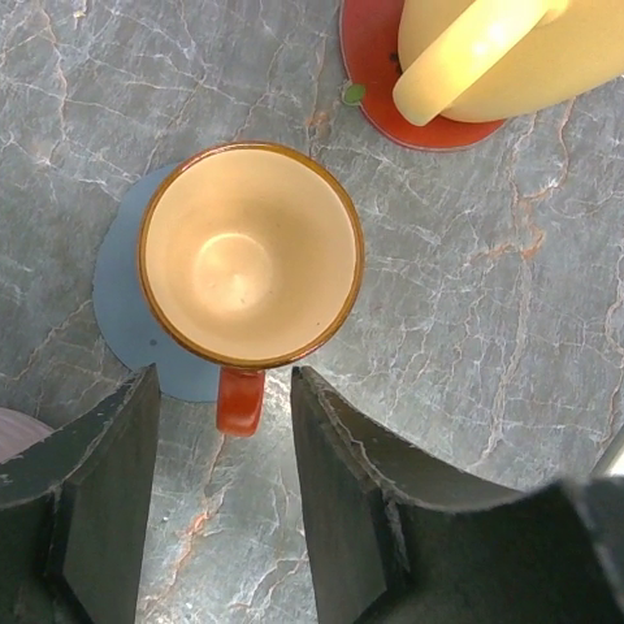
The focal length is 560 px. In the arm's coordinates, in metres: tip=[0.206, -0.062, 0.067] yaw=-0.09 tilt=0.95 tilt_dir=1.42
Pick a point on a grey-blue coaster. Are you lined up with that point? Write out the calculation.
Grey-blue coaster: pixel (142, 345)
Where the gripper would land if lowered straight down: (221, 375)
Gap right in the image ≈ -0.026 m
Gap up in the image ≈ 0.009 m
Image right, in the arm's axes = (cos(yaw), sin(yaw)) = (cos(-0.09), sin(-0.09)) = (0.996, -0.090)
Image up, in the arm's axes = (-sin(yaw), cos(yaw)) = (0.090, 0.996)
Move = gap right · image right + gap up · image up = -0.026 · (0.996, -0.090) + 0.009 · (0.090, 0.996) = (-0.025, 0.011) m
Goal = tip + move = (0.206, -0.062) + (-0.025, 0.011) = (0.181, -0.051) m
Length of the move = √((-0.025)² + 0.011²) = 0.027 m
Lined up (within 0.02 m)? 0.027 ≥ 0.02, so no
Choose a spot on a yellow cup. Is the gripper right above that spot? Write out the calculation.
Yellow cup: pixel (551, 39)
Where the gripper would land if lowered straight down: (221, 375)
Gap right in the image ≈ 0.083 m
Gap up in the image ≈ 0.088 m
Image right, in the arm's axes = (cos(yaw), sin(yaw)) = (cos(-0.09), sin(-0.09)) = (0.996, -0.090)
Image up, in the arm's axes = (-sin(yaw), cos(yaw)) = (0.090, 0.996)
Move = gap right · image right + gap up · image up = 0.083 · (0.996, -0.090) + 0.088 · (0.090, 0.996) = (0.091, 0.080) m
Goal = tip + move = (0.206, -0.062) + (0.091, 0.080) = (0.297, 0.018) m
Length of the move = √(0.091² + 0.080²) = 0.121 m
Lined up (within 0.02 m)? 0.121 ≥ 0.02, so no
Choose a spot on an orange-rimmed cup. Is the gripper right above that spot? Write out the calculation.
Orange-rimmed cup: pixel (250, 247)
Where the gripper would land if lowered straight down: (221, 375)
Gap right in the image ≈ 0.009 m
Gap up in the image ≈ 0.038 m
Image right, in the arm's axes = (cos(yaw), sin(yaw)) = (cos(-0.09), sin(-0.09)) = (0.996, -0.090)
Image up, in the arm's axes = (-sin(yaw), cos(yaw)) = (0.090, 0.996)
Move = gap right · image right + gap up · image up = 0.009 · (0.996, -0.090) + 0.038 · (0.090, 0.996) = (0.012, 0.037) m
Goal = tip + move = (0.206, -0.062) + (0.012, 0.037) = (0.218, -0.025) m
Length of the move = √(0.012² + 0.037²) = 0.039 m
Lined up (within 0.02 m)? 0.039 ≥ 0.02, so no
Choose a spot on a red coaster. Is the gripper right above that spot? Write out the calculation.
Red coaster: pixel (453, 139)
Where the gripper would land if lowered straight down: (221, 375)
Gap right in the image ≈ 0.095 m
Gap up in the image ≈ 0.091 m
Image right, in the arm's axes = (cos(yaw), sin(yaw)) = (cos(-0.09), sin(-0.09)) = (0.996, -0.090)
Image up, in the arm's axes = (-sin(yaw), cos(yaw)) = (0.090, 0.996)
Move = gap right · image right + gap up · image up = 0.095 · (0.996, -0.090) + 0.091 · (0.090, 0.996) = (0.103, 0.082) m
Goal = tip + move = (0.206, -0.062) + (0.103, 0.082) = (0.309, 0.020) m
Length of the move = √(0.103² + 0.082²) = 0.132 m
Lined up (within 0.02 m)? 0.132 ≥ 0.02, so no
